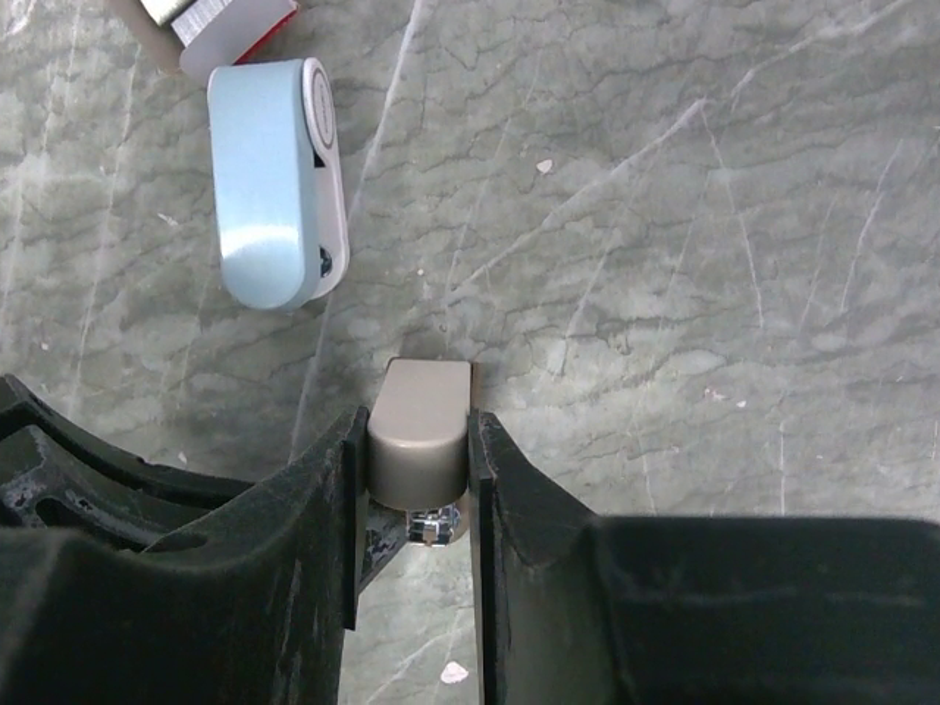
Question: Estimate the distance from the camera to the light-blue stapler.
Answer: The light-blue stapler appears at a camera distance of 6.1 inches.

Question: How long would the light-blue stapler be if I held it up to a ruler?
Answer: The overall length of the light-blue stapler works out to 2.4 inches.

